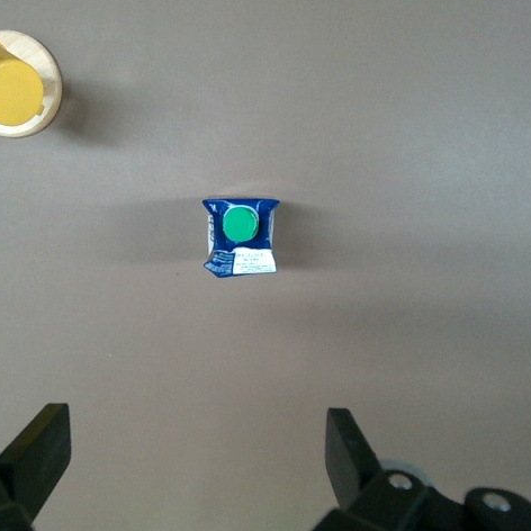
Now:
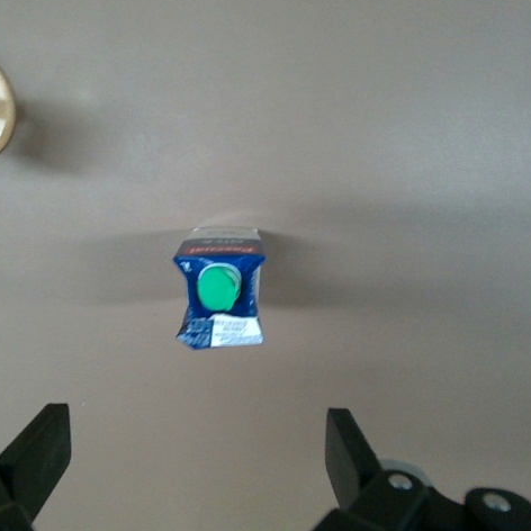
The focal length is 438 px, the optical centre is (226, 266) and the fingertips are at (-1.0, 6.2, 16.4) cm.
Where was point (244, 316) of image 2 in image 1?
[261, 249]
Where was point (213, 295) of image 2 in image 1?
[235, 230]
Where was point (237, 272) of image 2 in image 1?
[256, 213]
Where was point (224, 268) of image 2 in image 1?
[245, 208]
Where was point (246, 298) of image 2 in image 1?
[263, 234]
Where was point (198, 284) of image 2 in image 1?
[223, 221]
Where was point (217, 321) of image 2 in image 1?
[238, 253]
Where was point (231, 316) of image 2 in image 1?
[249, 249]
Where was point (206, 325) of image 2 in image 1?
[229, 257]
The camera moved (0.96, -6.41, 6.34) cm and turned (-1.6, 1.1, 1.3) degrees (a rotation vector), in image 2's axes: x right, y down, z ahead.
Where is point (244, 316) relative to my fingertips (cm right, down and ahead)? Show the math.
Same point in image 1: (261, 249)
Lens distortion: small
Without the rotation = (261, 249) rotated by (1.6, -1.1, -1.3) degrees = (252, 236)
Disparity in y = 236 - 316 = -80 px
Pixels from centre = 236 - 266 = -30 px
Depth = (focal length * move down - pixels from centre * move ahead) / disparity = (438 * (-6.41) - (-30) * 6.34) / (-80) = (-2807.58 - (-190.2)) / (-80) = -2617.38 / (-80) = 32.7 cm
Right of the camera = (x - centre x) * depth / focal length = (244 - 226) * 32.7 / 438 = 1.3 cm
Down from the camera = (y - centre y) * depth / focal length = (316 - 266) * 32.7 / 438 = 3.7 cm
Offset = (right, down, depth) - fingertips = (1.3, 3.7, 32.7) - (-1.0, 6.2, 16.4) = (2.3, -2.5, 16.3) cm
Would closing now pinch that exact spot? no
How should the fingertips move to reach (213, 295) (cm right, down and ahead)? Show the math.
Same point in image 1: (235, 230)
Lens distortion: small
Without the rotation = (235, 230) rotated by (1.6, -1.1, -1.3) degrees = (226, 218)
Disparity in y = 218 - 295 = -77 px
Pixels from centre = 218 - 266 = -48 px
Depth = (focal length * move down - pixels from centre * move ahead) / disparity = (438 * (-6.41) - (-48) * 6.34) / (-77) = (-2807.58 - (-304.32)) / (-77) = -2503.26 / (-77) = 32.5 cm
Right of the camera = (x - centre x) * depth / focal length = (213 - 226) * 32.5 / 438 = -1.0 cm
Down from the camera = (y - centre y) * depth / focal length = (295 - 266) * 32.5 / 438 = 2.2 cm
Offset = (right, down, depth) - fingertips = (-1.0, 2.2, 32.5) - (-1.0, 6.2, 16.4) = (0.0, -4.0, 16.1) cm
Would closing now pinch that exact spot? no
